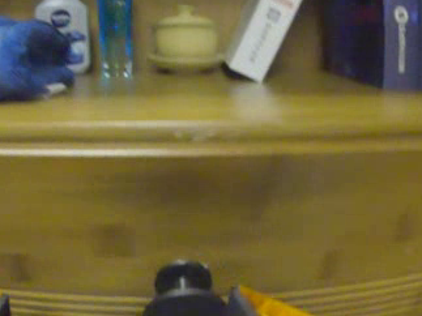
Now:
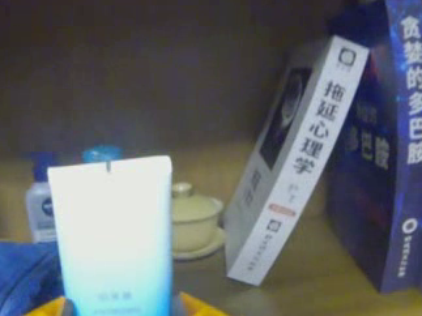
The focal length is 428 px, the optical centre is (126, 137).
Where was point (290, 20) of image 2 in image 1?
out of view
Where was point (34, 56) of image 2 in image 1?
out of view
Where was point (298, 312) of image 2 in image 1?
[302, 93]
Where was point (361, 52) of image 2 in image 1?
out of view
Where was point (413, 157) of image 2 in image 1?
out of view
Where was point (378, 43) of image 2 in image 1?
out of view
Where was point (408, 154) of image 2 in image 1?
out of view
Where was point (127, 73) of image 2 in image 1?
out of view
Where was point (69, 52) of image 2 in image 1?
out of view
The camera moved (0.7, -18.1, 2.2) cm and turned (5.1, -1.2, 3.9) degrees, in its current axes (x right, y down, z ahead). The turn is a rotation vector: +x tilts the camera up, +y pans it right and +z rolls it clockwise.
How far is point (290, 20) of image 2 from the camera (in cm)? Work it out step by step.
Match in image 1: out of view, so can't triangulate
Estimated depth ≈ 46.5 cm
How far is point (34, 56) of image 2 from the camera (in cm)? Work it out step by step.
Match in image 1: out of view, so can't triangulate
Estimated depth ≈ 49.4 cm
